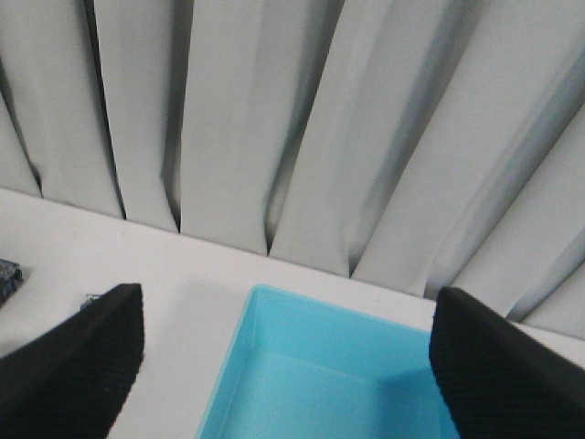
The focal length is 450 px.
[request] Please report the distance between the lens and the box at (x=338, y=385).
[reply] around 19.7in
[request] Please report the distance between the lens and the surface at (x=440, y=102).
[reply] around 16.7in
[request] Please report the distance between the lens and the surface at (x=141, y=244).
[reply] around 23.8in
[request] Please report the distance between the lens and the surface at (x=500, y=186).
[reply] around 19.2in
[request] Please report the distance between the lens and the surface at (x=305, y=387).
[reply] around 19.4in
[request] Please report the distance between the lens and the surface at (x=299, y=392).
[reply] around 19.1in
